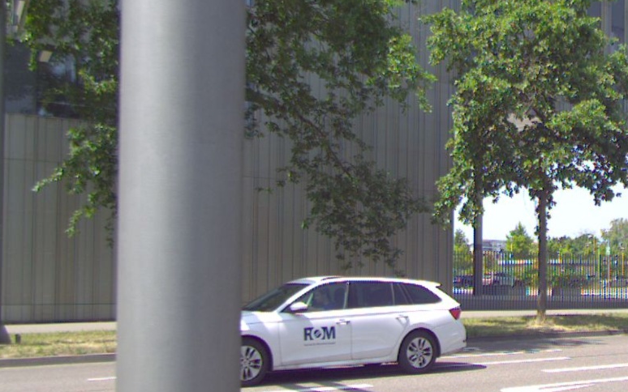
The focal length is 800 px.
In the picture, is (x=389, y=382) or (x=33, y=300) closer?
(x=389, y=382)

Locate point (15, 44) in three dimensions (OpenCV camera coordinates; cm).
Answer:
(-765, -377, 2329)

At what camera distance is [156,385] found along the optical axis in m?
10.6

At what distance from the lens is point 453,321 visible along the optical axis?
12178mm

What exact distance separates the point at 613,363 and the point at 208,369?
6.19 metres

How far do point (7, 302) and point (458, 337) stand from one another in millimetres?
14576

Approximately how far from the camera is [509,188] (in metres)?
25.1

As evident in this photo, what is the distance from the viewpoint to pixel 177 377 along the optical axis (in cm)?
1140

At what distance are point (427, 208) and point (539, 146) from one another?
3.99 metres

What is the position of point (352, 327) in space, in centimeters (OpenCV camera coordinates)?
(58, 182, 1151)

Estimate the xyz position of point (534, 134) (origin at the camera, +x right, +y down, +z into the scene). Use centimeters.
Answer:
(611, -169, 2160)

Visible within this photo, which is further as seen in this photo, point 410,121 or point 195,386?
point 410,121

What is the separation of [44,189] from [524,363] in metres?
15.6

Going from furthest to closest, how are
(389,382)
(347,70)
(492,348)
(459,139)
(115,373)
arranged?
1. (459,139)
2. (347,70)
3. (492,348)
4. (115,373)
5. (389,382)

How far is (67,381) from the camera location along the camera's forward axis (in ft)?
36.7

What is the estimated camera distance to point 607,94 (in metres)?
19.5

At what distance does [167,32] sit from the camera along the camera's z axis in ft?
8.91

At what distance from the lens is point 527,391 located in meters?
8.99

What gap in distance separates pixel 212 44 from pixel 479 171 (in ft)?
64.4

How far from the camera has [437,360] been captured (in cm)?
1255

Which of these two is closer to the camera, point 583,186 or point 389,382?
point 389,382

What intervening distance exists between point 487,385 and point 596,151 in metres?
15.3

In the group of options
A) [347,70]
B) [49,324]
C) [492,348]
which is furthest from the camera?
[49,324]
